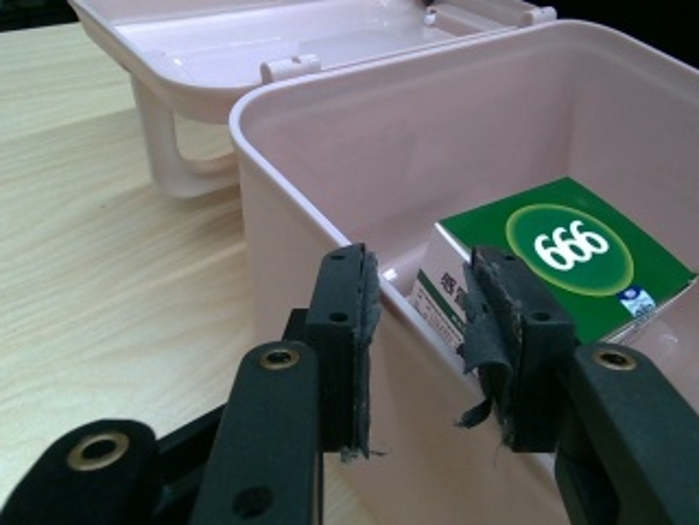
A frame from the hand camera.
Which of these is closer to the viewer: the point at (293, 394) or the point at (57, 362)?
the point at (293, 394)
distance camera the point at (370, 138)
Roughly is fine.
approximately 20 cm
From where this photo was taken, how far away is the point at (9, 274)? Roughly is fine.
approximately 25 cm
